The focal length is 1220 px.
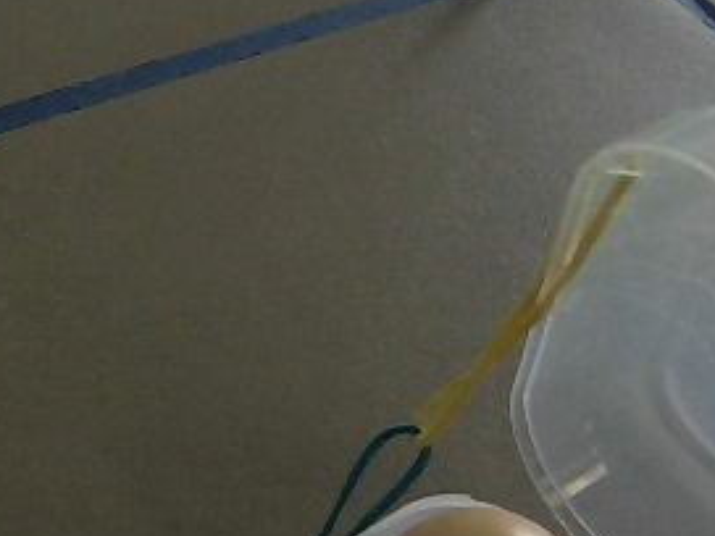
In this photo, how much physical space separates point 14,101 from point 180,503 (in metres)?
0.140

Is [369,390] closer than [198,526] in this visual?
No

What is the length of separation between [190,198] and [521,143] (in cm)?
10.4

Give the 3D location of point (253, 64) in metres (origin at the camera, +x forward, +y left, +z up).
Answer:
(0.376, 0.032, 0.063)

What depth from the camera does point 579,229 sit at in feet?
0.655

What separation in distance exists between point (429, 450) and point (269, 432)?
0.124ft

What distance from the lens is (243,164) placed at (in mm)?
346

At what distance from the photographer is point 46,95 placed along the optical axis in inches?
13.85

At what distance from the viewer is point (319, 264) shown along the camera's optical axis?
0.325 m

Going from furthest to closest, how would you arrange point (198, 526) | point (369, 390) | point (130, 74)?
point (130, 74) → point (369, 390) → point (198, 526)

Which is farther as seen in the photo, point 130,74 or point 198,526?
point 130,74

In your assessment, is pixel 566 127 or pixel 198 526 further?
pixel 566 127

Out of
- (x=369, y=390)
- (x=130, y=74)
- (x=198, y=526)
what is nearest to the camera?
(x=198, y=526)

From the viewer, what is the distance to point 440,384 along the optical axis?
0.305 metres

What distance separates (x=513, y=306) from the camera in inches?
12.86

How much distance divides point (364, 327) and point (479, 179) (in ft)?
0.226

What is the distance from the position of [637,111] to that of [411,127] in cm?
7.6

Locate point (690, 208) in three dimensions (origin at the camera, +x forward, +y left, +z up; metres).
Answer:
(0.189, -0.051, 0.009)

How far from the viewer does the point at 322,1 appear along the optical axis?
0.403 metres

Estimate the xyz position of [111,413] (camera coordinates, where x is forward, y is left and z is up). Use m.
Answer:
(0.284, 0.057, -0.034)

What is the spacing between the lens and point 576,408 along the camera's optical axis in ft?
0.805

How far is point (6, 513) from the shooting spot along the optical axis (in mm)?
263

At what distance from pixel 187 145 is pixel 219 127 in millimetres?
13
